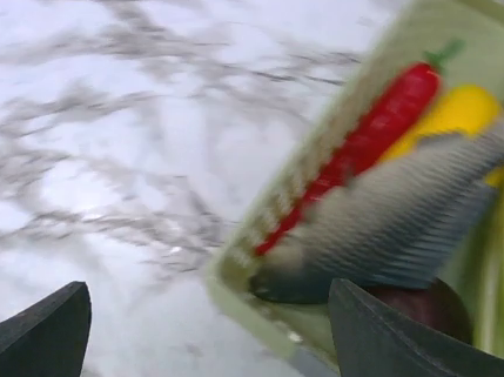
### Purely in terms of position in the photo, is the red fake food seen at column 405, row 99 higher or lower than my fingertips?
higher

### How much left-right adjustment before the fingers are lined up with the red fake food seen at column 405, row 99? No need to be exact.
12 centimetres right

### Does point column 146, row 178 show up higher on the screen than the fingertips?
yes

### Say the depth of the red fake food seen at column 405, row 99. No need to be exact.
29 centimetres

